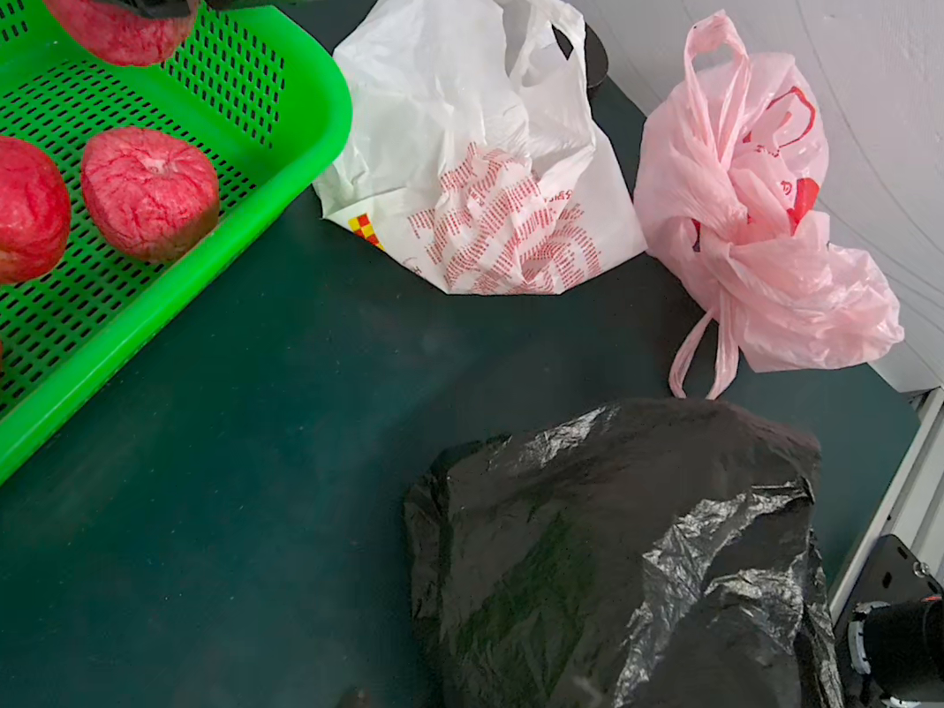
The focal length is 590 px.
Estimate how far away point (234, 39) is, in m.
0.380
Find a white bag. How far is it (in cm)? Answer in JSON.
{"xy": [481, 177], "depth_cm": 40.0}
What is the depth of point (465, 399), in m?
0.425
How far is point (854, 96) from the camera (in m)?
0.557
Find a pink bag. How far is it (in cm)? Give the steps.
Position in the image: (764, 240)
Opposite edges: (707, 18), (790, 370)
Span in pixels = √((790 - 707)² + (370 - 18)²) = 362 px
Physical span ≈ 24.4 cm
Depth = focal length × physical span / span in pixels = 590 × 24.4 / 362 = 39.8 cm
